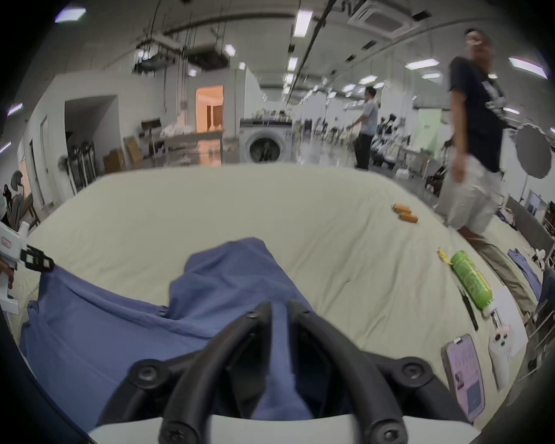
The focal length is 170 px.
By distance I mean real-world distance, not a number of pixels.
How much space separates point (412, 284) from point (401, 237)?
166mm

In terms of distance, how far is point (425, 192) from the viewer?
2689 mm

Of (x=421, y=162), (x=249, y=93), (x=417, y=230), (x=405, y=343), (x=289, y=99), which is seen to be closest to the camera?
(x=405, y=343)

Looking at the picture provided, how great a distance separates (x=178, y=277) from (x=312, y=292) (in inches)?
8.21

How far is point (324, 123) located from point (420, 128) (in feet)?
13.751

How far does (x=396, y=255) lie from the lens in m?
0.313

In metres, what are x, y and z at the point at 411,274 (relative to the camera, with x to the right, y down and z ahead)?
(0.262, 0.102, 0.265)

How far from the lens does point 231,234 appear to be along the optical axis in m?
0.360

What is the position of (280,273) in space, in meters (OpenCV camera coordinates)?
(0.005, 0.081, 0.266)

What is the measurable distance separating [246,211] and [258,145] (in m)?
1.657

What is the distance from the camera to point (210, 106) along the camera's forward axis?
17.976 feet

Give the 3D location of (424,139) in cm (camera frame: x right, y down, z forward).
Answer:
(403.5, -232.3, 330.7)

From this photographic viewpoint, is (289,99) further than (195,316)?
Yes

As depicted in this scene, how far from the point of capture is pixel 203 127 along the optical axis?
592.3 cm

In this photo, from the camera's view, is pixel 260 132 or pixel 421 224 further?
pixel 260 132

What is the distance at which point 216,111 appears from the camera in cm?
560.6

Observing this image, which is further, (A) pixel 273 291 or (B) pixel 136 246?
(B) pixel 136 246

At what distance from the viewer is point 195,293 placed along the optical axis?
21.6cm

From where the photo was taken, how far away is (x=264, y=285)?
9.44 inches

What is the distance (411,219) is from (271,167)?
2.158 feet

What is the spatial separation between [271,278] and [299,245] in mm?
108

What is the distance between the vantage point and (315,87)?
6040 millimetres

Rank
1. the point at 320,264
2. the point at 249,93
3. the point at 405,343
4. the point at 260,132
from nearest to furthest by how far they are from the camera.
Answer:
the point at 405,343, the point at 320,264, the point at 260,132, the point at 249,93
